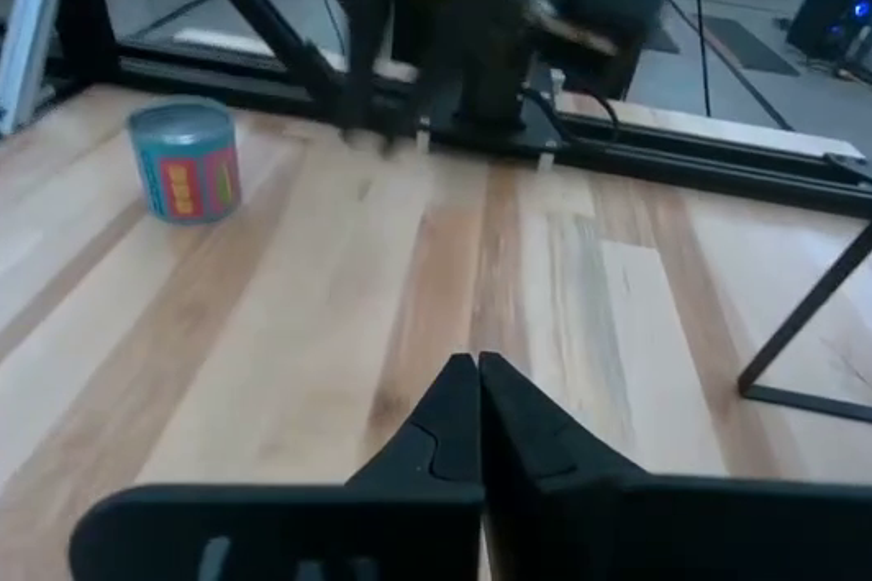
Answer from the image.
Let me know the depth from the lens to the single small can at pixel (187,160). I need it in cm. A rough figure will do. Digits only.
33

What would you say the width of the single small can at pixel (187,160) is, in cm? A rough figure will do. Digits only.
6

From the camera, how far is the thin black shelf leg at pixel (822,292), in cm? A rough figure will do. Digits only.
24

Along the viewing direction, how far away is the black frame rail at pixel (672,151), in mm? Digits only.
496

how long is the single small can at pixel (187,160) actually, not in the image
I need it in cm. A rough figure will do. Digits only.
9

